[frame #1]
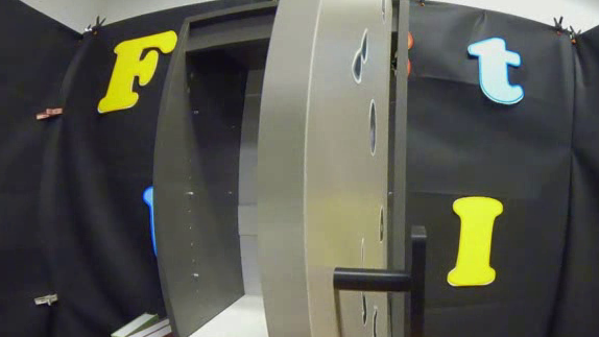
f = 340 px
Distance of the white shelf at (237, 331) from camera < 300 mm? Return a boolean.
false
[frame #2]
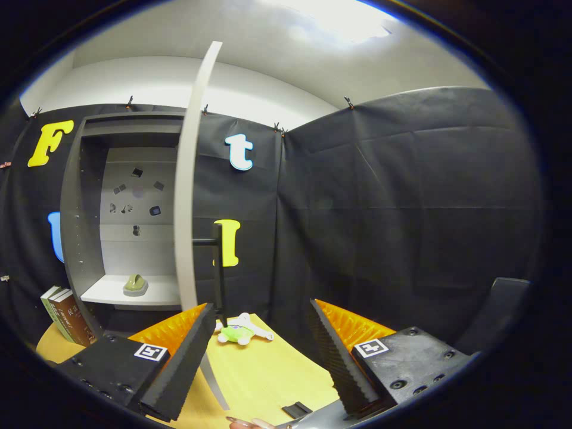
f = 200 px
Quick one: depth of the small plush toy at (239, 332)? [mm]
approx. 644 mm
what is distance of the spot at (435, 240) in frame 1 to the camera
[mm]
approx. 897 mm
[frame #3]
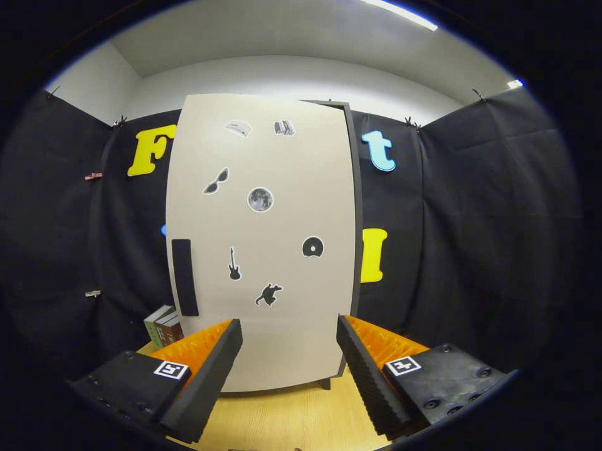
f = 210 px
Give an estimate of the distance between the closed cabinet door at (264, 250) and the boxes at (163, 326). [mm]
approx. 477 mm
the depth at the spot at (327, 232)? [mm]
approx. 376 mm
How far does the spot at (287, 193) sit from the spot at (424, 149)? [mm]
approx. 1123 mm
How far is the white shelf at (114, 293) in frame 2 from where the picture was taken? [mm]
approx. 383 mm
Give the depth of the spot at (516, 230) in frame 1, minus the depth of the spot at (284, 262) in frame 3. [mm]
514 mm
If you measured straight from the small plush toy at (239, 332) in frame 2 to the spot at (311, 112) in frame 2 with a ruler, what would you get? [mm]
approx. 1964 mm
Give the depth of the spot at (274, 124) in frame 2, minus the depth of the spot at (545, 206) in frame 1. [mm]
474 mm
